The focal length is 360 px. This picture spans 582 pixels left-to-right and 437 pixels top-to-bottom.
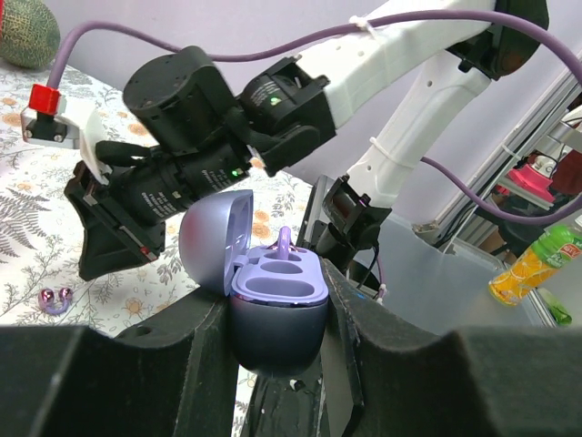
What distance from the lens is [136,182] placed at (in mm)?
302

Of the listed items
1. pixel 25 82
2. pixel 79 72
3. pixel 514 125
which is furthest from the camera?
pixel 79 72

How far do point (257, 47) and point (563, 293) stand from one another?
2447mm

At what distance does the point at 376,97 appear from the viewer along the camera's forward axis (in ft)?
2.333

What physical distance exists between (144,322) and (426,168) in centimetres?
76.8

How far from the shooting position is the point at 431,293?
0.647m

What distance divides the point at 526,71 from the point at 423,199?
0.301 m

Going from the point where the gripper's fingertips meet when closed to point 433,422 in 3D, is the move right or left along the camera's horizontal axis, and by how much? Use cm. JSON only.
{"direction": "right", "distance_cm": 1.9}

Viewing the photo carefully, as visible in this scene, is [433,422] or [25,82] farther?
[25,82]

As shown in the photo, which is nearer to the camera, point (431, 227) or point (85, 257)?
point (85, 257)

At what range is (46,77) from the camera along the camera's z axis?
667 millimetres

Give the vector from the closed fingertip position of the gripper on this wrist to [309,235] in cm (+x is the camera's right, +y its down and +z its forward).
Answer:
(4.6, 0.5, 46.7)

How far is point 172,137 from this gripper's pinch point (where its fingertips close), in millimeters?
167

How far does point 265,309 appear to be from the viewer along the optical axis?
0.287 ft

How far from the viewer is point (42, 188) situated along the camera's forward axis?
45.5 centimetres

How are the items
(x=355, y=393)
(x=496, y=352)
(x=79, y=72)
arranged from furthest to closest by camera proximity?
(x=79, y=72)
(x=355, y=393)
(x=496, y=352)

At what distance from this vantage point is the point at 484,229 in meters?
1.057

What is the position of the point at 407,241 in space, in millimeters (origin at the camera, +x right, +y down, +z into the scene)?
(265, 42, 760)

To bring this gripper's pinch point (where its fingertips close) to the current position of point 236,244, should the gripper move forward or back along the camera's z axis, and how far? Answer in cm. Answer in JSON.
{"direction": "back", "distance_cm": 4.0}

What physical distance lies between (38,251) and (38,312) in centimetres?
8.0

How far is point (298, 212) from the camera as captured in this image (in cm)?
66.8

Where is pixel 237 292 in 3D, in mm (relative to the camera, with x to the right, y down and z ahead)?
(-12, 18, 93)

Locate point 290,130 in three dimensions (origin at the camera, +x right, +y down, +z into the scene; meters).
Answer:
(0.006, -0.076, 0.300)

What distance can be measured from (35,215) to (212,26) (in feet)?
1.591

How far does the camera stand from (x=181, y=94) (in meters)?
0.245

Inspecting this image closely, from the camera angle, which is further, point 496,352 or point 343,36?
point 343,36

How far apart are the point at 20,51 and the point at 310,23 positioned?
514mm
